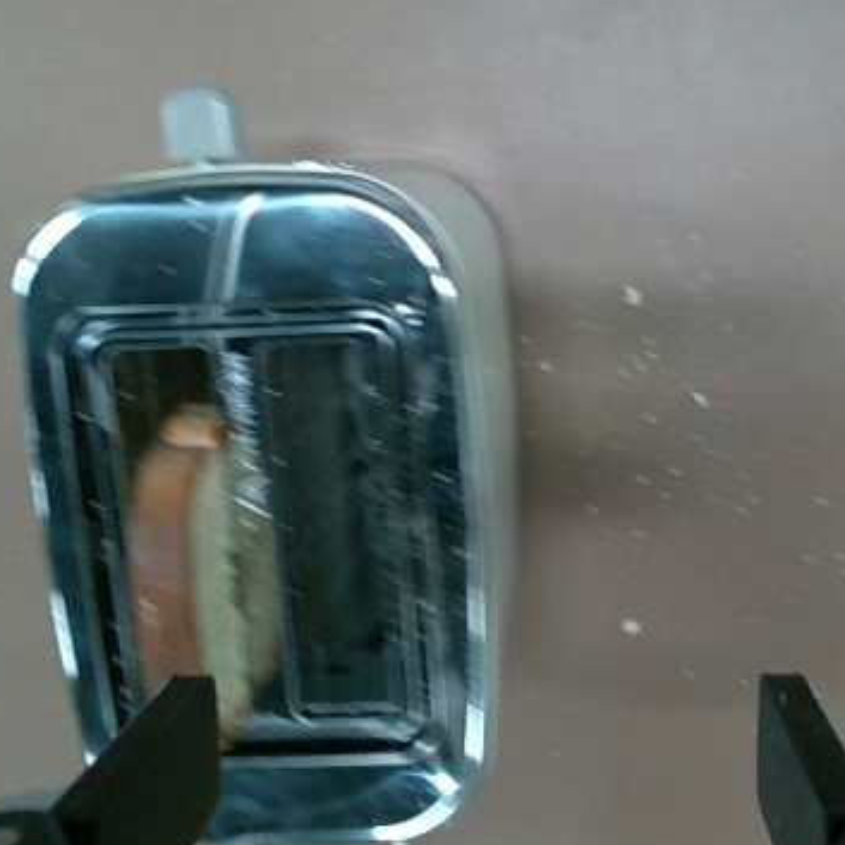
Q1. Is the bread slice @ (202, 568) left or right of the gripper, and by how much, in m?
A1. 0.095 metres left

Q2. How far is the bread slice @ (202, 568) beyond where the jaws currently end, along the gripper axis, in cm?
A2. 11.6 centimetres

